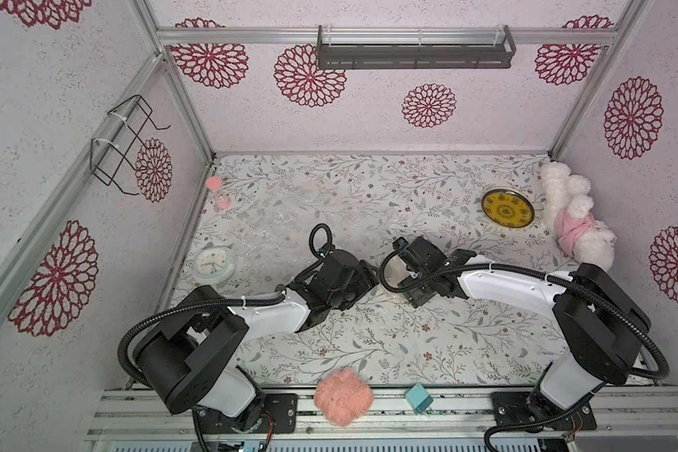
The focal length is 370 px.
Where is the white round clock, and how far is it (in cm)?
(215, 264), 94.5 cm
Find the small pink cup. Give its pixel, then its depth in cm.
(223, 201), 108.3 cm
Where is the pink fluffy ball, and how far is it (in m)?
(344, 397), 0.723 m
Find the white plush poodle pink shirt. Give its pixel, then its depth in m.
(569, 204), 0.938 m
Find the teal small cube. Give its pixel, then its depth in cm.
(418, 397), 76.0 cm
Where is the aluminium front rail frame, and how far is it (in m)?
(126, 412), 0.771 m
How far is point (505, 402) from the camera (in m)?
0.761
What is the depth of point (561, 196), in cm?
99.7
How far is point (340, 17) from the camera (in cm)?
92.7
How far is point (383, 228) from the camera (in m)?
1.050
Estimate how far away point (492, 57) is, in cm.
89.9
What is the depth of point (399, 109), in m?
1.157
